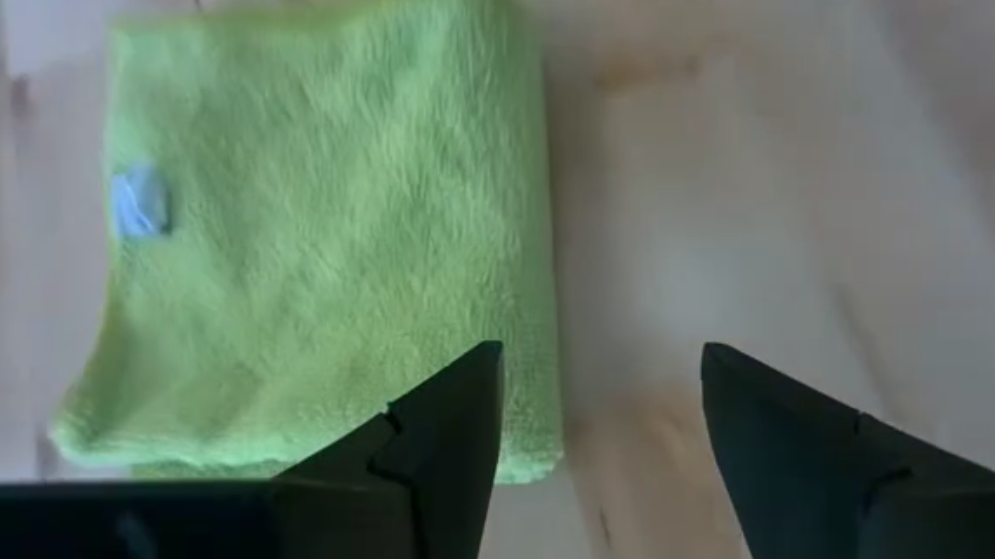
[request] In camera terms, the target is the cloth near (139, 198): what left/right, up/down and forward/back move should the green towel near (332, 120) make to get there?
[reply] 0.060 meters to the left, 0.027 meters down, 0.007 meters back
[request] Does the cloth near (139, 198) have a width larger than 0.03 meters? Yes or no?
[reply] no
